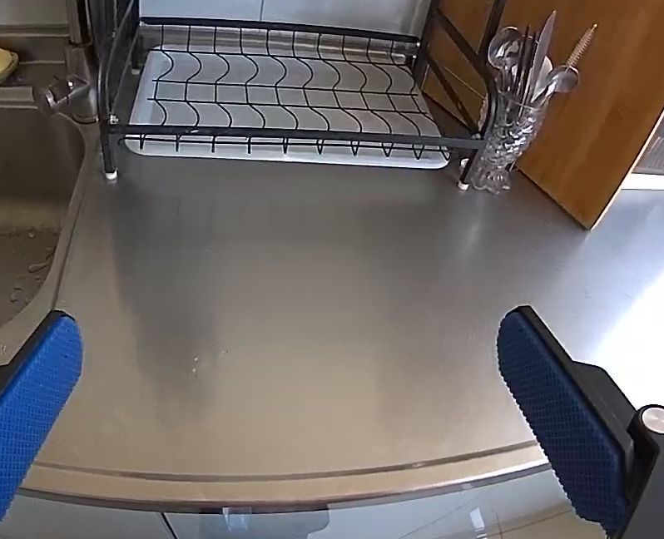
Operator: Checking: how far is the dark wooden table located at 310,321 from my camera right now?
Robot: I can't spot any dark wooden table.
Operator: Depth to the stainless counter located at 334,284, please.
Robot: Close to 46.1 centimeters.
